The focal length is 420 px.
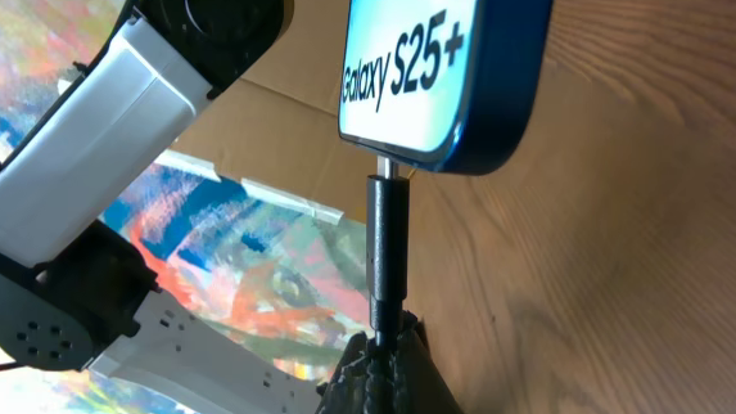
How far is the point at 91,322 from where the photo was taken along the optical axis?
293 millimetres

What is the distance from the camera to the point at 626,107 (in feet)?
1.216

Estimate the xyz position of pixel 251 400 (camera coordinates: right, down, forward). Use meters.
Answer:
(-0.105, 0.174, 0.373)

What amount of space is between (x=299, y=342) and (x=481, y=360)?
30.42 inches

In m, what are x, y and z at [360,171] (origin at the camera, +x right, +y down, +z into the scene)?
(-0.016, -0.075, 0.897)

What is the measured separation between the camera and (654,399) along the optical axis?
0.852ft

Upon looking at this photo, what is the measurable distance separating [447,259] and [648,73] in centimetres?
33.8

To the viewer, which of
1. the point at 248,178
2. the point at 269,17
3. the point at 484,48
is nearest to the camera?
the point at 484,48

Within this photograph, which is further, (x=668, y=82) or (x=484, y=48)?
(x=668, y=82)

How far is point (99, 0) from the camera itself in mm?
748

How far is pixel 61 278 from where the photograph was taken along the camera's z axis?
0.289 metres

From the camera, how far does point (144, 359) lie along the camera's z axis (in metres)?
0.319

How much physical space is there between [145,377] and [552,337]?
13.18 inches

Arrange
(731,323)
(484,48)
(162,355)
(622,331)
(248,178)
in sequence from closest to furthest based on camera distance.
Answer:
(484,48)
(731,323)
(622,331)
(162,355)
(248,178)

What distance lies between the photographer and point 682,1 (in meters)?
0.350

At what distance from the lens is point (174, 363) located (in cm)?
33.6

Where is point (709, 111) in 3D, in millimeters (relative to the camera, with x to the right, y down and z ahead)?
(244, -68, 292)

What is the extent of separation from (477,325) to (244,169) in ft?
1.978

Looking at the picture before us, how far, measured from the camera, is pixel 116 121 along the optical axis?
22.9 cm

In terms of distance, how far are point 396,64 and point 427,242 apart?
64.7 cm

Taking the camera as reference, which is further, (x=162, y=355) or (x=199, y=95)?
(x=162, y=355)

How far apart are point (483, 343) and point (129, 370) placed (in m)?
0.339

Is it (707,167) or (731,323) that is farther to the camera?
(707,167)
